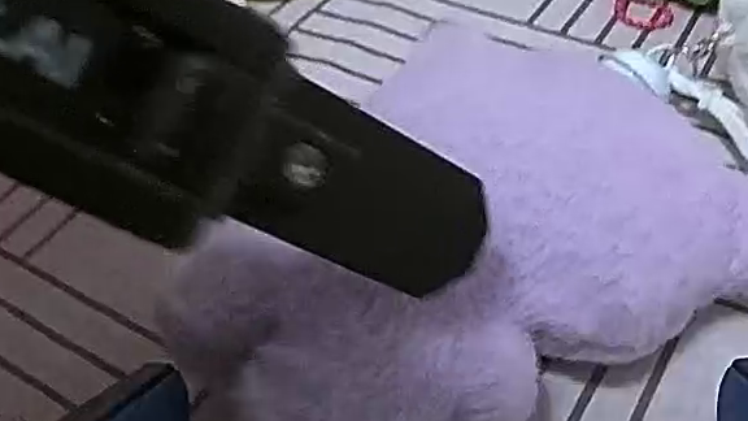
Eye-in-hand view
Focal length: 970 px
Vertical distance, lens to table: 14 cm
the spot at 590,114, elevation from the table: 4 cm
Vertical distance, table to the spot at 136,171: 8 cm
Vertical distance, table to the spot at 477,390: 2 cm
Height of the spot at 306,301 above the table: 3 cm
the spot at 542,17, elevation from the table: 0 cm
